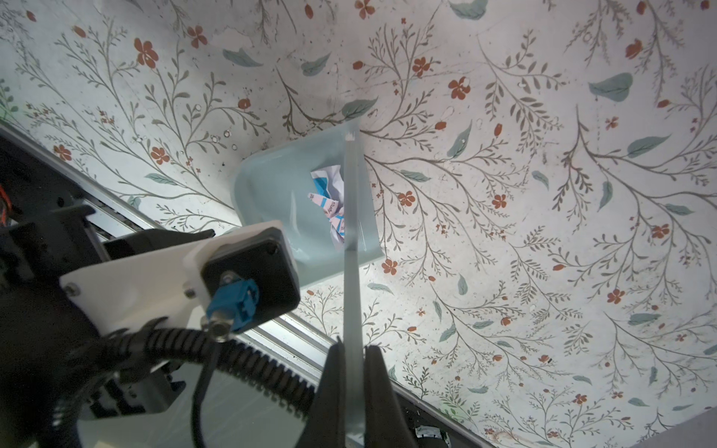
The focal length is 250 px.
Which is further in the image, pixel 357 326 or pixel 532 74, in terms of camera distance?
pixel 532 74

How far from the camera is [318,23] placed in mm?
192

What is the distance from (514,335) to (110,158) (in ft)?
1.526

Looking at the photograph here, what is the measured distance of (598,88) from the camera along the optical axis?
20.2 cm

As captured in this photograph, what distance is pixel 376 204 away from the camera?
24.5cm

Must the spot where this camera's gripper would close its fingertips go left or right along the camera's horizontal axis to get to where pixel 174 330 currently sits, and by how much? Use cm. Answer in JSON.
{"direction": "left", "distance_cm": 6.3}

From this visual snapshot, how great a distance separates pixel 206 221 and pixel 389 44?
231 millimetres

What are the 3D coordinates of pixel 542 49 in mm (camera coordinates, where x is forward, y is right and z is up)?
(193, 144, 122)

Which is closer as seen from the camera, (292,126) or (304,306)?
(292,126)

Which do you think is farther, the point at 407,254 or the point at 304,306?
the point at 304,306

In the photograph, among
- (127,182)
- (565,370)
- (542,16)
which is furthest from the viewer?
(565,370)

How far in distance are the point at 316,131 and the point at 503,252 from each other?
0.218m

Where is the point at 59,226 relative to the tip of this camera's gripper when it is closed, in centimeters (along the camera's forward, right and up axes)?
(1.2, -12.4, 4.8)

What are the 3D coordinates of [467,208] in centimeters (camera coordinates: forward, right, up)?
(24.4, 10.8, 0.9)

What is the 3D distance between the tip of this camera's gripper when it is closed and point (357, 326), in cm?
1.2

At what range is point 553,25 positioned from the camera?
0.187m

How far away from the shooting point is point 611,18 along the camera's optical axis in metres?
0.185

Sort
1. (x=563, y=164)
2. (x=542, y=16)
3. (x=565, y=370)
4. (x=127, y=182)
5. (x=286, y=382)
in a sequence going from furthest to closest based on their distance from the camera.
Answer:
1. (x=565, y=370)
2. (x=127, y=182)
3. (x=563, y=164)
4. (x=542, y=16)
5. (x=286, y=382)

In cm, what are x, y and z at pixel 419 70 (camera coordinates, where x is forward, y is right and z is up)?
(20.1, 5.1, 11.2)

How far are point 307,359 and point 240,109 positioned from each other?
28.6 centimetres

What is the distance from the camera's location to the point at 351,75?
20.4 cm

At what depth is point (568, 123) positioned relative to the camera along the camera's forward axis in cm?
21.2

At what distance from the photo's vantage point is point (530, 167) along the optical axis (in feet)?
0.744

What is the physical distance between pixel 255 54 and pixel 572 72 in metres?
0.252

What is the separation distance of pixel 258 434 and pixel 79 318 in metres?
0.397

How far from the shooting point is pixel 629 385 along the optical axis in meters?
0.326

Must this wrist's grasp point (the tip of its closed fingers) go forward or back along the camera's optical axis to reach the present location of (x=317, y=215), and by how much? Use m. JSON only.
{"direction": "forward", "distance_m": 0.150}
